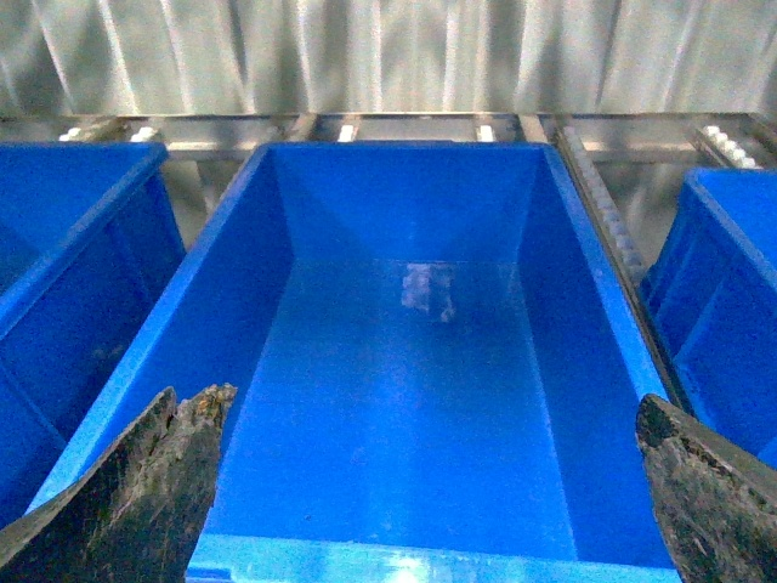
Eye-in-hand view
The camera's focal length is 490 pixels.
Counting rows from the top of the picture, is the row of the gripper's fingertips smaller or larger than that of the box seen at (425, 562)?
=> smaller
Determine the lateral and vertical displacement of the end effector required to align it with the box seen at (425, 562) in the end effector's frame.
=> right: 0.3 in; down: 5.8 in
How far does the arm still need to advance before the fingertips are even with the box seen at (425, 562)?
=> approximately 2.2 in
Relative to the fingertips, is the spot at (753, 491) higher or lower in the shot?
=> lower
